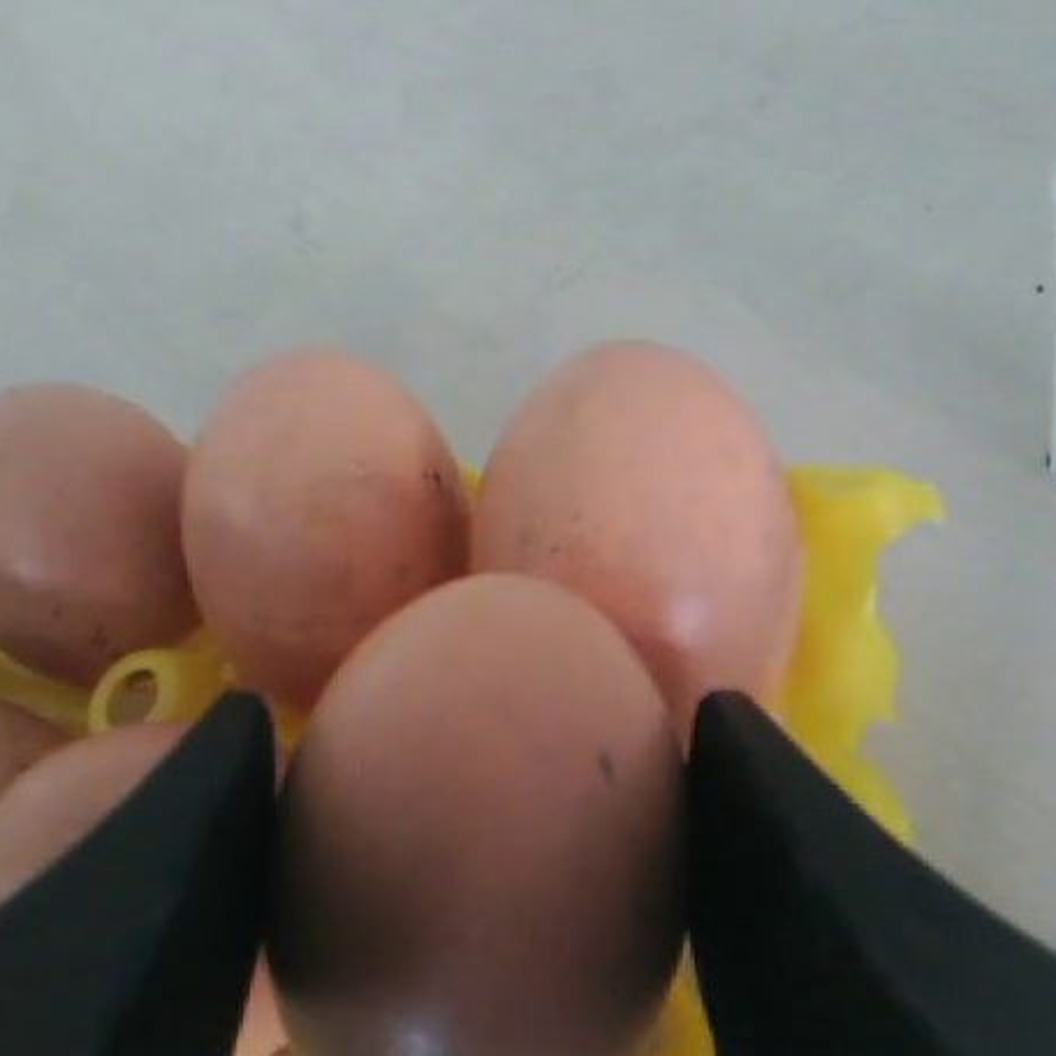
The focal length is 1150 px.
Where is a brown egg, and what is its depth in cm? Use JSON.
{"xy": [478, 895], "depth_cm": 9.7}
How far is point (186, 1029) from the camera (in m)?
0.088
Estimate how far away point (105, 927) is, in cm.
7.7
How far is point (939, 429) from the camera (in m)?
0.199
